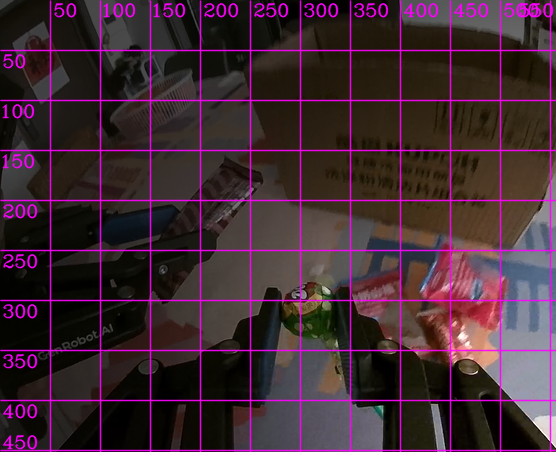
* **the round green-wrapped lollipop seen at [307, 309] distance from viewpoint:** 107 millimeters.
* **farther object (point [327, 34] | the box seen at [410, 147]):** Point [327, 34].
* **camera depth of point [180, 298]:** 253 millimeters.
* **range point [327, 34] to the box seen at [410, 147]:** 184 millimeters.
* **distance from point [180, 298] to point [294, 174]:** 163 millimeters.
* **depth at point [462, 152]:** 140 millimeters.
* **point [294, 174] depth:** 246 millimeters.
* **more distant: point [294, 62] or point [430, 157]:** Point [294, 62].
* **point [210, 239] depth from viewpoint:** 142 millimeters.
